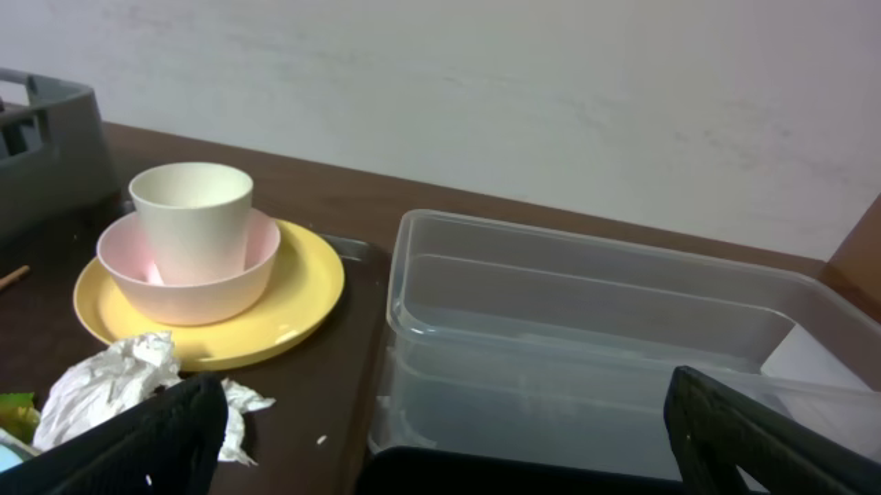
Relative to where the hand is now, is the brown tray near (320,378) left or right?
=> Left.
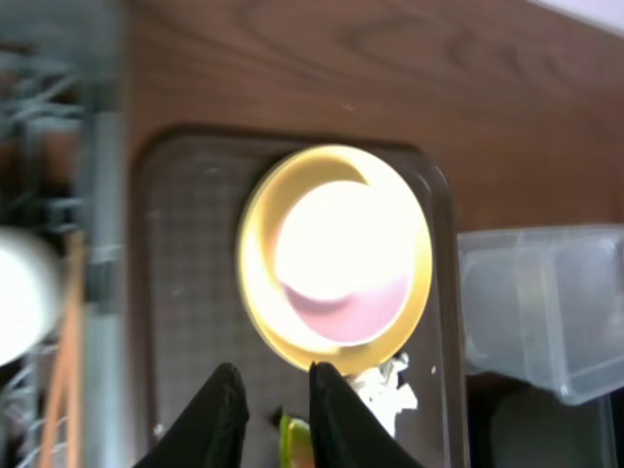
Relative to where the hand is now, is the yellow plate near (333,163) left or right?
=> Right.
